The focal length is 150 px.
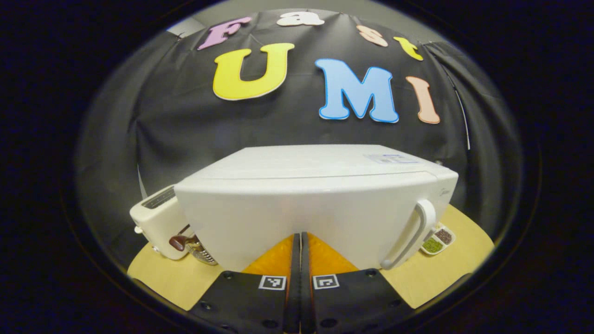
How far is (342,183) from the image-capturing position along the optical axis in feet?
0.452

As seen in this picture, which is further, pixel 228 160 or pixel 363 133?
pixel 363 133

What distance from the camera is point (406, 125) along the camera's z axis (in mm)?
511

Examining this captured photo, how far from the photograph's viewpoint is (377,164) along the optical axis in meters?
0.200

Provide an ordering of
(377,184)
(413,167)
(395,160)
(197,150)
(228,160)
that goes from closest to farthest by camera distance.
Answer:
(377,184), (413,167), (395,160), (228,160), (197,150)

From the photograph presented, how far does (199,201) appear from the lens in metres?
0.137

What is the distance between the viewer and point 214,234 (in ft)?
0.514

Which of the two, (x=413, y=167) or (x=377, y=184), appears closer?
(x=377, y=184)

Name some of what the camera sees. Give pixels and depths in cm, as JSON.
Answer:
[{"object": "small metal utensil", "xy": [192, 243], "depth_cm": 22.6}, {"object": "microwave oven", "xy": [315, 204], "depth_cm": 13.6}]

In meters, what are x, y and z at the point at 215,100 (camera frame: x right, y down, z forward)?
(-0.311, -0.298, 0.440)

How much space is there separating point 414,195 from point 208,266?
0.467m

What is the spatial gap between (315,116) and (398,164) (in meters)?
0.383

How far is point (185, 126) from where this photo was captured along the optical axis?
45.1 cm

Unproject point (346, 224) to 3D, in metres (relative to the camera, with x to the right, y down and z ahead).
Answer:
(0.054, 0.069, 0.146)

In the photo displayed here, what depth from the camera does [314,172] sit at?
0.566 ft

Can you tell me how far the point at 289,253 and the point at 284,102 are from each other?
1.681ft

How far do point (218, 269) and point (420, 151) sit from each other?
932mm

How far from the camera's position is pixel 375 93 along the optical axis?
47.6cm
